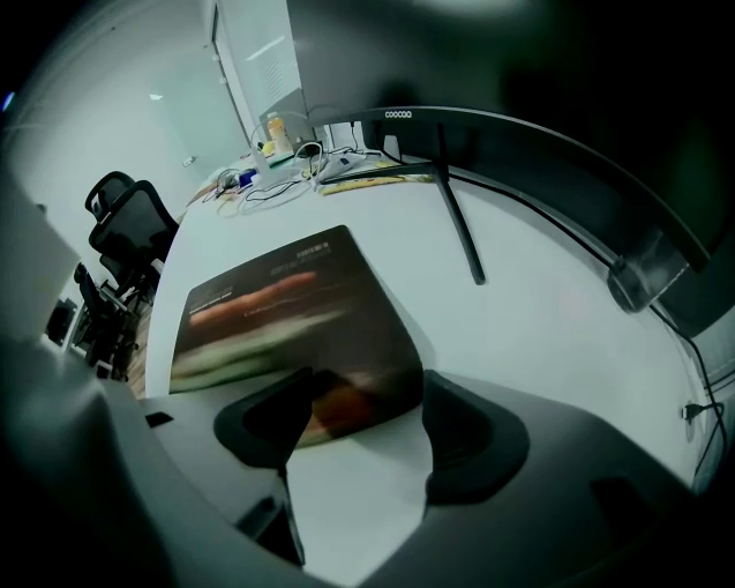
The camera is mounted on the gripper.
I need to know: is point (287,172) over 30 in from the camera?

No.

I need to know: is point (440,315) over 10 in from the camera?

No.

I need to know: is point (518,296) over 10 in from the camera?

No.

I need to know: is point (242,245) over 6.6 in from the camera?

Yes.

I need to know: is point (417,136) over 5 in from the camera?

Yes.

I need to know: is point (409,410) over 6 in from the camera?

No.

